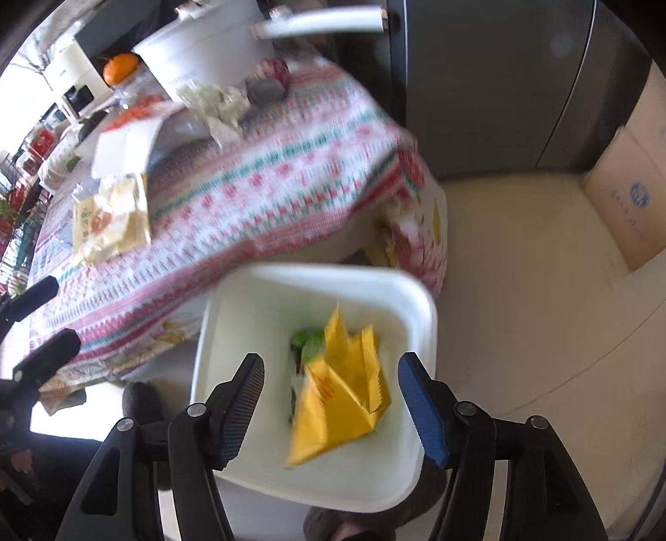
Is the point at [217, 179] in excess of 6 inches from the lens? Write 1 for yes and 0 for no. 1
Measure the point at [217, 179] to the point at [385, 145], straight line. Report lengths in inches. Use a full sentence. The distance of the point at [217, 179] from the point at [385, 145] is about 7.0 inches.
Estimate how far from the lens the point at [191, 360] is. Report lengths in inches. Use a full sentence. The estimated depth of the point at [191, 360] from the camera is 19.8 inches.
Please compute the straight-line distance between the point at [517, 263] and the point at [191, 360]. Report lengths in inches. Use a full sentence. The segment joining the point at [517, 263] and the point at [191, 360] has a length of 29.6 inches.
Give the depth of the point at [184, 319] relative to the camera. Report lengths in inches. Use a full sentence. The camera's distance to the point at [184, 319] comes out to 11.2 inches.
